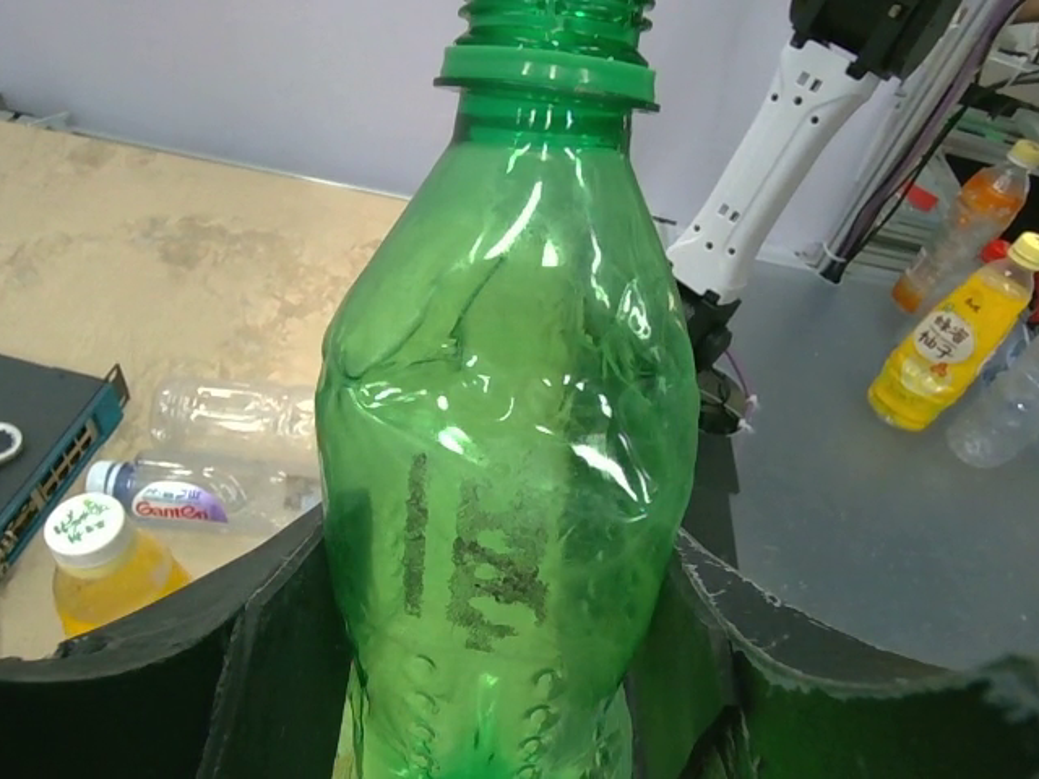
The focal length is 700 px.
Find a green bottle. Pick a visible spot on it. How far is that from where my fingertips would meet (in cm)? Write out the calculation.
Where the fingertips would meet: at (497, 508), depth ≈ 14.8 cm
Green bottle: at (508, 422), depth ≈ 9.1 cm
Ahead = object depth - fingertip depth = 9.1 - 14.8 = -5.7 cm
Right of the fingertips ≈ 0.4 cm
Down from the fingertips ≈ -2.1 cm
Straight-line distance = sqrt(ahead^2 + right^2 + down^2) = sqrt((-5.7)^2 + 0.4^2 + (-2.1)^2) = 6.1 cm
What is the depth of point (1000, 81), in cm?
74.1
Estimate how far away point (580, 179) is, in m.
0.091
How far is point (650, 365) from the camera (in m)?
0.096
